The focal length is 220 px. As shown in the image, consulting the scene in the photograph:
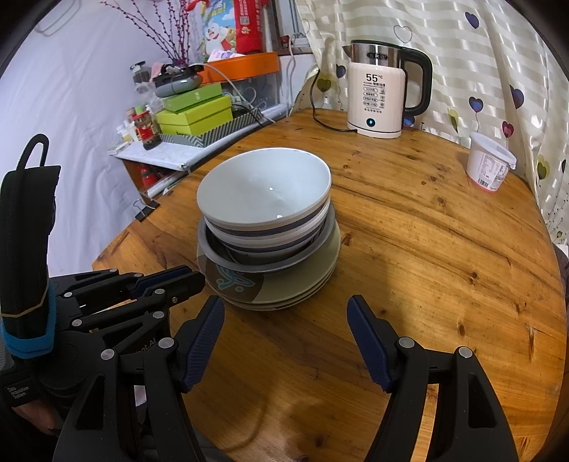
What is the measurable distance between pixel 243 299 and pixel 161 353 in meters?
0.114

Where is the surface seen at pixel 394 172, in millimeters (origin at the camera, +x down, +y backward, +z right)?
(-119, -332, 192)

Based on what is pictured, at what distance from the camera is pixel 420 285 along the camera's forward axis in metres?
0.197

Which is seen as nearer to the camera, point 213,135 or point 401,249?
point 401,249

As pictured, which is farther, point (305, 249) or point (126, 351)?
point (305, 249)

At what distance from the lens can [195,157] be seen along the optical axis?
1.565ft

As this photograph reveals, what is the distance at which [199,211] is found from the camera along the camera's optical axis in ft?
1.044

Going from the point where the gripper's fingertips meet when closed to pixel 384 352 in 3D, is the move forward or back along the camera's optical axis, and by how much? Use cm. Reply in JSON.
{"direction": "back", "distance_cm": 6.0}

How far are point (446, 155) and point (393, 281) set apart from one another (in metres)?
0.401

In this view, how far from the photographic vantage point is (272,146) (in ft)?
1.436

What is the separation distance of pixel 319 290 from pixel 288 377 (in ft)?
0.296

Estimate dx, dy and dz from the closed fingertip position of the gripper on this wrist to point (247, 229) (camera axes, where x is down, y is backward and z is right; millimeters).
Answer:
(-44, -12, -25)

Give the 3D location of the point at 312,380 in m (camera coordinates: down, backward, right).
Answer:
(0.117, -0.155, 0.024)

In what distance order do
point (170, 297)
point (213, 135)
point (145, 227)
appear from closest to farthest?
point (170, 297) < point (145, 227) < point (213, 135)

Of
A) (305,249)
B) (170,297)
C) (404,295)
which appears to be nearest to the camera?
(170,297)

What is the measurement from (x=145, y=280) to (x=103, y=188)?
1.084m

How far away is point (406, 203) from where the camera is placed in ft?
0.918

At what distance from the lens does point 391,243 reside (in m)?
0.237

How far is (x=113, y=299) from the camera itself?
122mm

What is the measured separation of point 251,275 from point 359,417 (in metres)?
0.161

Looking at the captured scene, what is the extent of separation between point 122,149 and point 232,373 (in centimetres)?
102.0

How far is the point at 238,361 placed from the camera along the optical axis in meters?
0.172

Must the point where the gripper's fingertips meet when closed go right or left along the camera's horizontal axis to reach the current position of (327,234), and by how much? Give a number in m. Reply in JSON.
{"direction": "right", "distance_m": 0.034}

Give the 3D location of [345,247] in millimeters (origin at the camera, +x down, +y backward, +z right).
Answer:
(7, -243, 70)

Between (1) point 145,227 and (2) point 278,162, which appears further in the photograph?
(1) point 145,227

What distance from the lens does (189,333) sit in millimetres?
79

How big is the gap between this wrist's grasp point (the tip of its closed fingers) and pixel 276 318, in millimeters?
78
